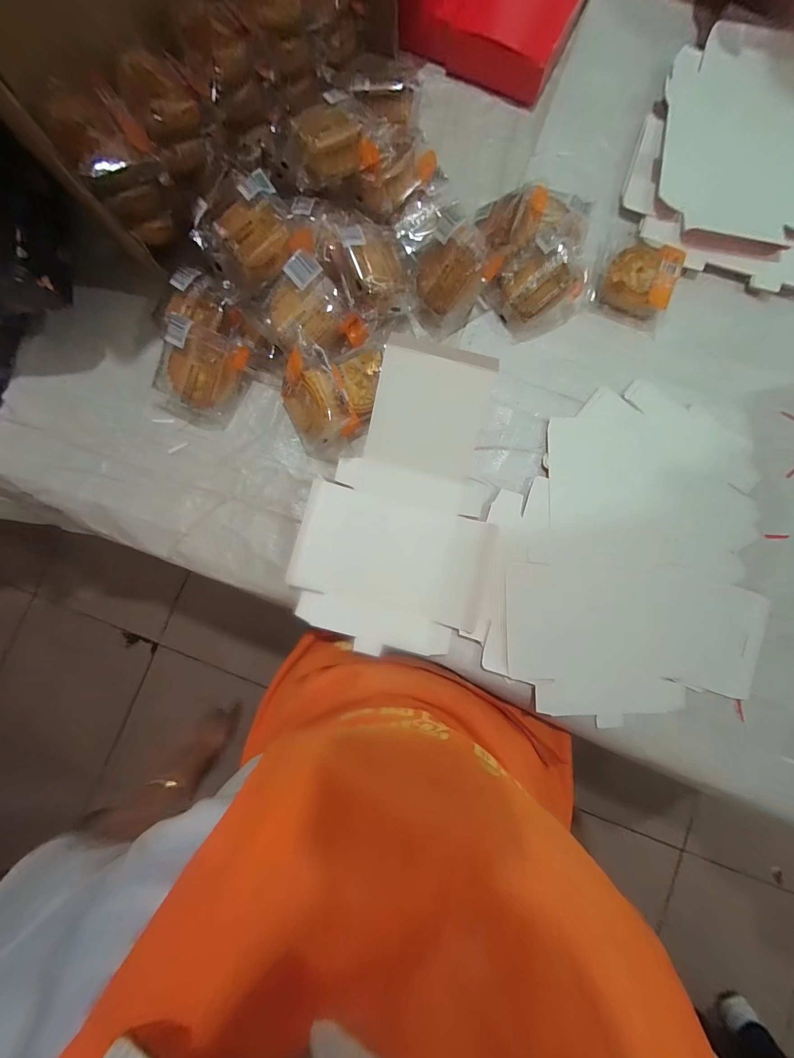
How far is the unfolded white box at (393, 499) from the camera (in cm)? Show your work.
Endpoints: (406, 339), (380, 654)
Physical span ≈ 36.1 cm
Span in pixels = √((406 − 380)² + (654 − 339)²) = 316 px
Focal length ≈ 360 px
Distance = focal length × physical span ÷ span in pixels = 360 × 36.1 ÷ 316 = 41.1 cm
